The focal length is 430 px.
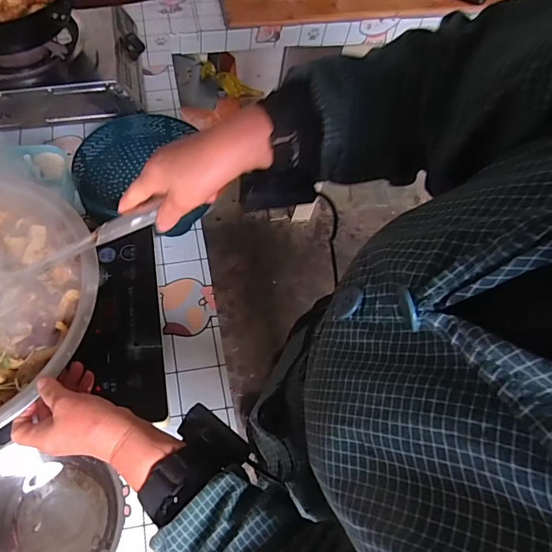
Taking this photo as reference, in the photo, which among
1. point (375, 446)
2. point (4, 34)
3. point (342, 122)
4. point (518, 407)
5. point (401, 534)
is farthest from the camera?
point (4, 34)

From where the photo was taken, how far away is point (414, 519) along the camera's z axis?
212 mm

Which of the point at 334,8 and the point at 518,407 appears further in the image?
the point at 334,8

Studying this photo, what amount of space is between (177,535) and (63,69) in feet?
2.524

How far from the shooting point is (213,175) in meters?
0.366

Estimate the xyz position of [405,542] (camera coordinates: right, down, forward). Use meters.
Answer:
(0.056, 0.123, 0.202)

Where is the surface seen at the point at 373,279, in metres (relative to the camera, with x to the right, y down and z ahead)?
(0.059, 0.003, 0.289)

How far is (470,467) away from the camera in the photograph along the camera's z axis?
0.661ft

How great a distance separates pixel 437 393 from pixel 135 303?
1.366 ft

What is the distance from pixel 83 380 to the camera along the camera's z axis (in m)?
0.415

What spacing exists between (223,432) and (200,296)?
278 mm

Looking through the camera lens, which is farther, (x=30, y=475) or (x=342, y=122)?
(x=30, y=475)

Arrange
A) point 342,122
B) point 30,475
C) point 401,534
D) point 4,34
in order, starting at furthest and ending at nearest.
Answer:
point 4,34 > point 30,475 > point 342,122 > point 401,534

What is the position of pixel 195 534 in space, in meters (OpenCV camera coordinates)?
(-0.065, 0.199, 0.314)

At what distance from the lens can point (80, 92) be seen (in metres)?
0.716

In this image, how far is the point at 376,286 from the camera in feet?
0.929

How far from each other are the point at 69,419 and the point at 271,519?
18.5 centimetres

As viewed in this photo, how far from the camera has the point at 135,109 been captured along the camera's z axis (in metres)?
0.768

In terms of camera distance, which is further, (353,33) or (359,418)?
(353,33)

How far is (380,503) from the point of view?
22.6 cm

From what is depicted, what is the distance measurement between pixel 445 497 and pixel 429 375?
0.057 metres

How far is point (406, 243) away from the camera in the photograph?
0.257m
